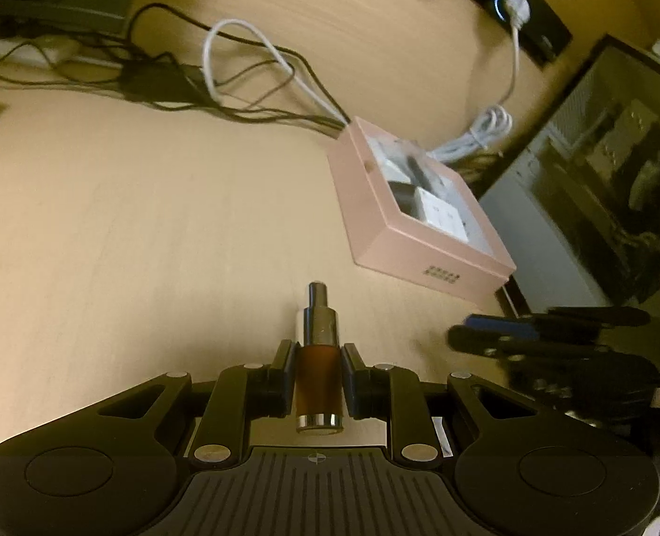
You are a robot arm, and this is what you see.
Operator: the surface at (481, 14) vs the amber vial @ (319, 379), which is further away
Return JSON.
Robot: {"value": "surface at (481, 14)"}
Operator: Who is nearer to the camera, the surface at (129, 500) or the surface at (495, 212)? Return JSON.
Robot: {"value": "surface at (129, 500)"}
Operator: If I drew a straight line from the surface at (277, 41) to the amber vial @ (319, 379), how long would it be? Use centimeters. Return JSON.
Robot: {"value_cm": 41.6}
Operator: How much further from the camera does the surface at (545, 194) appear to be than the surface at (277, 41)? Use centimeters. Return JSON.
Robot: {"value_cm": 9.1}
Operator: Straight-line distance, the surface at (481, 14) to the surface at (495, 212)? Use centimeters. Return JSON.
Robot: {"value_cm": 29.9}
